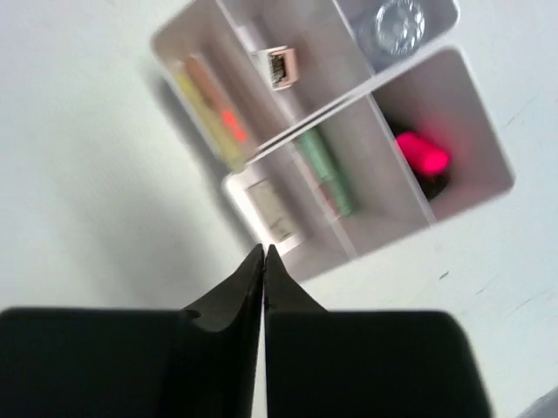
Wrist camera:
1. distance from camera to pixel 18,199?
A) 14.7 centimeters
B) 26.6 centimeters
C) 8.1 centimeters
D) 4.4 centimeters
B
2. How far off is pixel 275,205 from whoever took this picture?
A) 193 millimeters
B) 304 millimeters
B
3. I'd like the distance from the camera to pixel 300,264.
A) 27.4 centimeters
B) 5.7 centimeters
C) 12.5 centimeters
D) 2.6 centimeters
A
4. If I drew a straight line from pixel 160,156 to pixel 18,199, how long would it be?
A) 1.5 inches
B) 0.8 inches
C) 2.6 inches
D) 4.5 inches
D
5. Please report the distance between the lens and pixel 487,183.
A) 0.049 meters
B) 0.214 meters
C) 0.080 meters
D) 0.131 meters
B
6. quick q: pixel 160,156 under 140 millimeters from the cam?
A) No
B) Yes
A
